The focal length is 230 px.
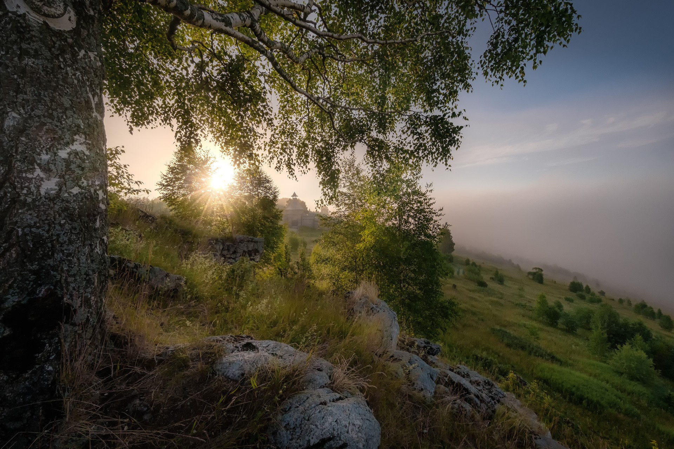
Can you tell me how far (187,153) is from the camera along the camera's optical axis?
501 cm

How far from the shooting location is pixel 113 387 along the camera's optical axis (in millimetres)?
1781

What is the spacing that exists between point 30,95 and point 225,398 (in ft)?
8.51

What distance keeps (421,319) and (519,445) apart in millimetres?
9973

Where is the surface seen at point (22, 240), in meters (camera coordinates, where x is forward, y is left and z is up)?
(1.46, 2.02, -0.10)

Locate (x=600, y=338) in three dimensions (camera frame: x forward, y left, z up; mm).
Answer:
(31172, -36186, -15625)

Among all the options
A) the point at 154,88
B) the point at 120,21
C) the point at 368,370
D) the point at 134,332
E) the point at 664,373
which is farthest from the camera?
the point at 664,373

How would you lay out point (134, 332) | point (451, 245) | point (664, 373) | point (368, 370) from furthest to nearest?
1. point (451, 245)
2. point (664, 373)
3. point (368, 370)
4. point (134, 332)

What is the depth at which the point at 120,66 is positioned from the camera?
4004 millimetres

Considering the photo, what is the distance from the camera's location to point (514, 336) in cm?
2898

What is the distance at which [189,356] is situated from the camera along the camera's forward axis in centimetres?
217

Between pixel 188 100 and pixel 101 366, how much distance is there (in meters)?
4.58

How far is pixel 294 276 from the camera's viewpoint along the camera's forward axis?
7.39 meters

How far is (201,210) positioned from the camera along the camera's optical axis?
15.9 m

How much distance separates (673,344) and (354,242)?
6350 centimetres

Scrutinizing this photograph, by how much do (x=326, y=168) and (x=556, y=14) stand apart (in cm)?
439

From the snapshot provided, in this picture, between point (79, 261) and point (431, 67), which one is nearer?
point (79, 261)

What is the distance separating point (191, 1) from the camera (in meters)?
3.96

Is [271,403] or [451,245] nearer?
[271,403]

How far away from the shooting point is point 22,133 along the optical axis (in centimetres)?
151

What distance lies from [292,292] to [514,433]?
4.19m

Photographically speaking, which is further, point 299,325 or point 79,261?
point 299,325

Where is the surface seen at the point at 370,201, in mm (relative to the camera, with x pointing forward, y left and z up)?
(14375, -2121, 1477)
